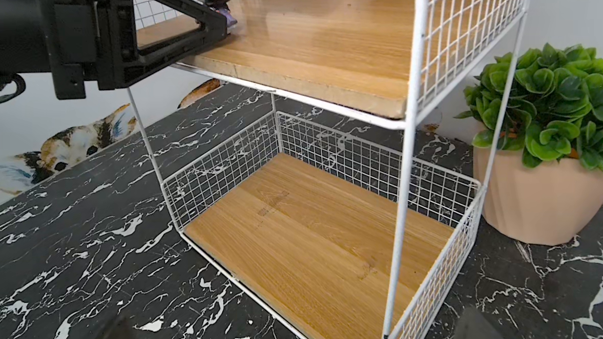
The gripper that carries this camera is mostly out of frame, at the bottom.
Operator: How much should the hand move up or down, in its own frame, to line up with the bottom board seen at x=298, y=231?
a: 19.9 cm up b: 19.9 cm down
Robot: b
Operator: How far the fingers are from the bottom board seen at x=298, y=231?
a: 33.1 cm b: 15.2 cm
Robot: a
